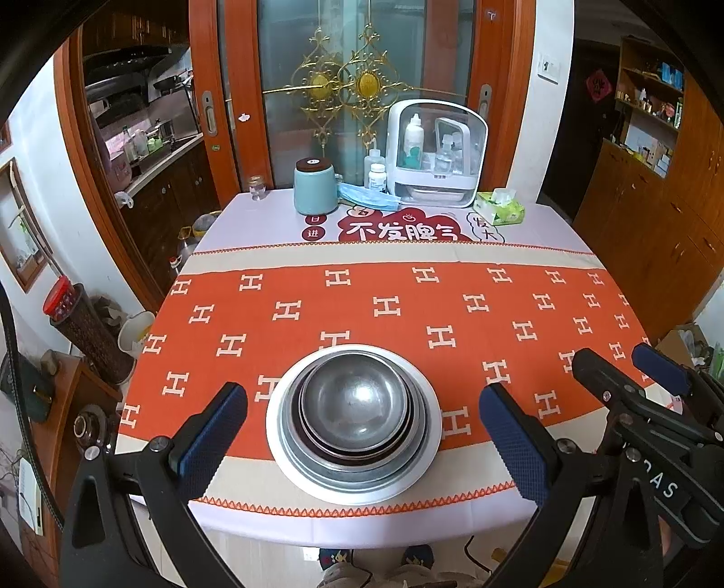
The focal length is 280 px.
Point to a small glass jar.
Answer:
(257, 186)

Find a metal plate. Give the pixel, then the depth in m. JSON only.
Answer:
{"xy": [312, 471], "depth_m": 0.271}

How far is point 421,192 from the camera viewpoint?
710 mm

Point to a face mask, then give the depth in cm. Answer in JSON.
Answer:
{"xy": [367, 197], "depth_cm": 70.1}

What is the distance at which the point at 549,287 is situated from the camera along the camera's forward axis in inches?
21.05

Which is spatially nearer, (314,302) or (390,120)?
(314,302)

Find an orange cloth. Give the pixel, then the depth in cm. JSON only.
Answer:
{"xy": [407, 317], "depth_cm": 47.5}

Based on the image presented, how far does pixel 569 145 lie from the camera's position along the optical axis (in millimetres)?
1959

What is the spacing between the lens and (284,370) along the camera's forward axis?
40.2cm

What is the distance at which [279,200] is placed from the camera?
76.3 centimetres

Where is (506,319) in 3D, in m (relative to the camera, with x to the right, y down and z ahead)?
(0.275, 0.024, 0.473)

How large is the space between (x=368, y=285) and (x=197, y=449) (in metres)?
0.463

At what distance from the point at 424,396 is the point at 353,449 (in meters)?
0.143

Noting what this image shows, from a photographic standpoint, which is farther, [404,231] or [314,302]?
[404,231]

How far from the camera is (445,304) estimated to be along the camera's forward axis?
0.496 meters

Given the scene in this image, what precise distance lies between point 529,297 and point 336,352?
419mm

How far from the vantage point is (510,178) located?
0.786 m

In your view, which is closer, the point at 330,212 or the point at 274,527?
the point at 274,527

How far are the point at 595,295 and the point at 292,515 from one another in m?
0.785

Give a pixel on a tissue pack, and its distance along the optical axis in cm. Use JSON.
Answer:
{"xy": [500, 208], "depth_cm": 66.2}

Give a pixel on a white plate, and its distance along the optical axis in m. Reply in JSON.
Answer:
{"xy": [430, 434], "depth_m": 0.321}

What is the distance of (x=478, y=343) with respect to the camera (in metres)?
0.438

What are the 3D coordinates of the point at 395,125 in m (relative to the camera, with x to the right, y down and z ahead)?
(0.088, -0.444, 0.576)
